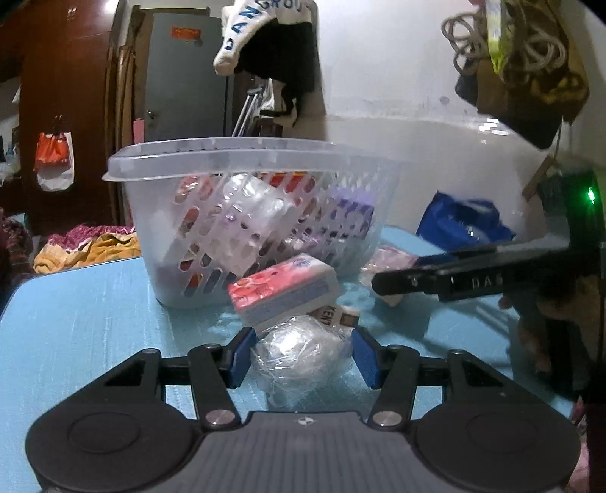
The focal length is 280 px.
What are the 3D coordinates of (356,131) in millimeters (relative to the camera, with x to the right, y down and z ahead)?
(211, -543, 1004)

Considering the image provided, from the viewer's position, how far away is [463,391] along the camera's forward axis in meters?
0.065

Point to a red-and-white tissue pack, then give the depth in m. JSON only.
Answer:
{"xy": [283, 292], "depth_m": 0.188}

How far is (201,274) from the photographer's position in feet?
0.703

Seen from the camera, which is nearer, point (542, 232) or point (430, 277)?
point (430, 277)

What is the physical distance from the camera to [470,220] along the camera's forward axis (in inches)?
26.52

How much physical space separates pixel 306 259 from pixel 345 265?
92 mm

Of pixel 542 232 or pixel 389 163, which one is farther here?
pixel 542 232

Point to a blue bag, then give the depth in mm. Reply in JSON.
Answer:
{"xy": [462, 223], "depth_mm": 683}

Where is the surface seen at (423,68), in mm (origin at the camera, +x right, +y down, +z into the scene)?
(383, -638, 666)

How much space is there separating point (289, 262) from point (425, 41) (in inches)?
36.27

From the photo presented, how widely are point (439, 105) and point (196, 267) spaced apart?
83.6 centimetres

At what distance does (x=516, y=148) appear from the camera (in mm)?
514

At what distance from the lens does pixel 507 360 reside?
0.643ft

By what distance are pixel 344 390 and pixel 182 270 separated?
0.482 feet

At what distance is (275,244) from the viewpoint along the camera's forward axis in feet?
0.769

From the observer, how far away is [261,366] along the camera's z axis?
0.437 feet

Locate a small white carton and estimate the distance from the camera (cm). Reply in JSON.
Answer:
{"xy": [333, 314], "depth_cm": 20.8}

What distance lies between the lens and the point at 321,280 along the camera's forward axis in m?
0.200

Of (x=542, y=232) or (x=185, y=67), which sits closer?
(x=542, y=232)
